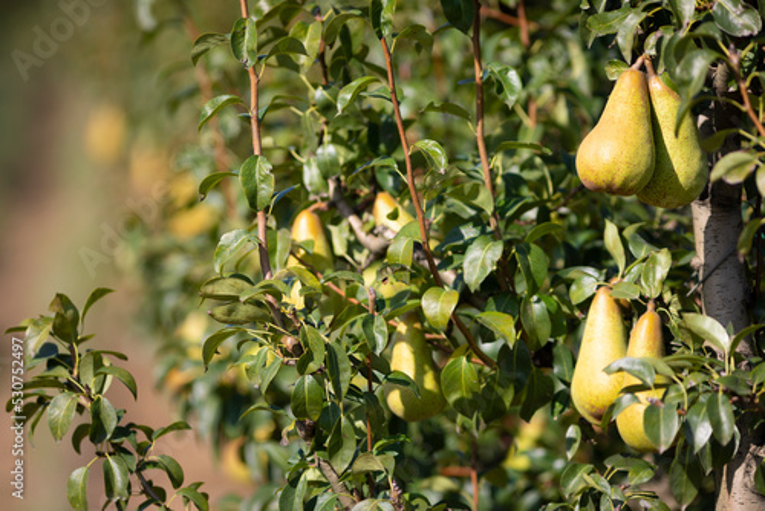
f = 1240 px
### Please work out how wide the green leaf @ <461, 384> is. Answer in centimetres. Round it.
The green leaf @ <461, 384>: about 3 centimetres.

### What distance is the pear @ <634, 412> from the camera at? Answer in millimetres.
It's 934 millimetres away.

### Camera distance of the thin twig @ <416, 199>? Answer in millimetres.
That's 992 millimetres.

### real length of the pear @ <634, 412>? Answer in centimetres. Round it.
Probably 11 centimetres.

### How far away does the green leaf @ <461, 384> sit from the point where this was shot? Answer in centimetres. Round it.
Approximately 101 centimetres.

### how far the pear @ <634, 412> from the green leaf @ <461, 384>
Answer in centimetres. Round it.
roughly 15 centimetres

